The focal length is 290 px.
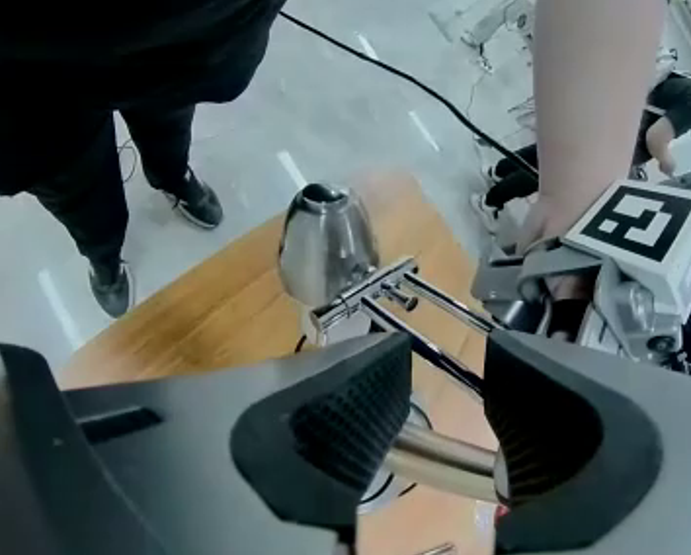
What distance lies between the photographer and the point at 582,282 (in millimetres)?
134

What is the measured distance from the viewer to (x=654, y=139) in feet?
2.37

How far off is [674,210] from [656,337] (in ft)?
0.27

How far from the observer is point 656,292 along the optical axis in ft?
0.35

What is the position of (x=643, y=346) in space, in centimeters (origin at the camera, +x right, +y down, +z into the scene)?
(17.7, 5.9, 12.9)

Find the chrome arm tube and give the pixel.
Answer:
(440, 460)

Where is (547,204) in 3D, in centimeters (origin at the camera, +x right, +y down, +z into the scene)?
(15.2, -5.1, 18.4)

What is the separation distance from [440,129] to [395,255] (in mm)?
1772

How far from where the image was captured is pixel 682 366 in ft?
7.84

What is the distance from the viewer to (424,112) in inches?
69.90

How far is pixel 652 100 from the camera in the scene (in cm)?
67.5

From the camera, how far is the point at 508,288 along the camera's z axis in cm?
19.0

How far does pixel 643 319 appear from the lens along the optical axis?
0.12 meters

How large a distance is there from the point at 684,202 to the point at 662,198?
1.3 centimetres
